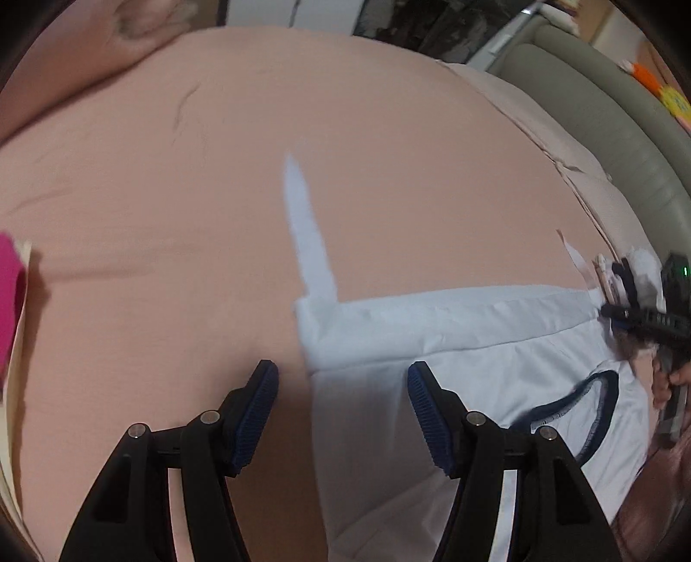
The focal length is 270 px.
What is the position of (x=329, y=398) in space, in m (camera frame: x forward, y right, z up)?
(0.125, -0.007, -0.053)

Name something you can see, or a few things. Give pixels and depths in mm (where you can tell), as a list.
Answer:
- peach bed sheet [216, 194]: 162 mm
- pale blue garment [454, 346]: 154 mm
- thin pale strap [309, 233]: 166 mm
- dark navy neckline [600, 407]

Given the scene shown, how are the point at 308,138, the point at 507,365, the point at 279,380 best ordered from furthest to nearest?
the point at 308,138, the point at 507,365, the point at 279,380

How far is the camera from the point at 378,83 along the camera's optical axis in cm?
34.4

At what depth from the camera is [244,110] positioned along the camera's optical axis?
218mm

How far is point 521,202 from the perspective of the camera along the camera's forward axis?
0.28m

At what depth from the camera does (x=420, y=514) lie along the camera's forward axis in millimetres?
104

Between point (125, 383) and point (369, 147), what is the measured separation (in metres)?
0.27

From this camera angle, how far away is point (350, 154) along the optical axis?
0.22 metres

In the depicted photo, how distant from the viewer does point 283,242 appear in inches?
6.22

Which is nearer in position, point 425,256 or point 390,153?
point 425,256

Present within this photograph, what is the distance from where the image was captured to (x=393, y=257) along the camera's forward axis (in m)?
0.17

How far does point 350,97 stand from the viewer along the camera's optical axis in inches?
11.08

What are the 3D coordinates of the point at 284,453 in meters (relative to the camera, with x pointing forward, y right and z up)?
(0.108, -0.028, -0.076)

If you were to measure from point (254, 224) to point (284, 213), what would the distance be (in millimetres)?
22

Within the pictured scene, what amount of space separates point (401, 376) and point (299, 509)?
9.0cm

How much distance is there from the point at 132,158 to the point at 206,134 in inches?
2.91

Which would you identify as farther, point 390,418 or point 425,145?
point 425,145
